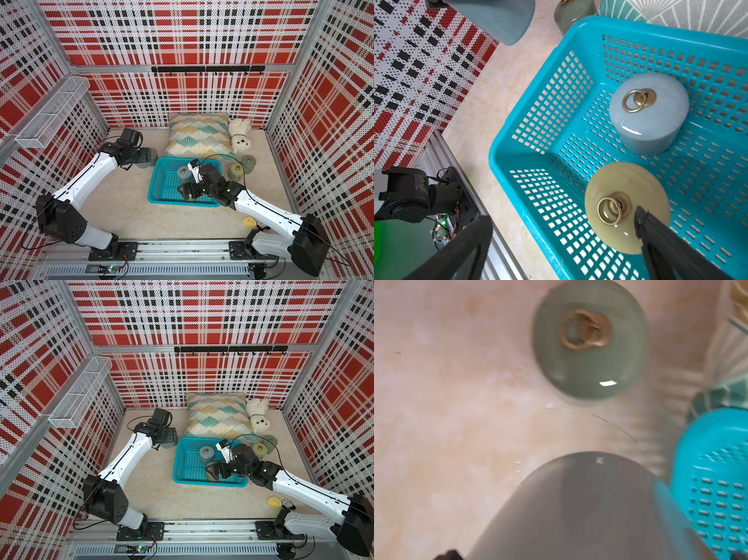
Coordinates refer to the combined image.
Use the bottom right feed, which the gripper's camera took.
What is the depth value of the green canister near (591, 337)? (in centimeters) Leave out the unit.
19.3
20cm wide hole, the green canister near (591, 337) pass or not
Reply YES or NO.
YES
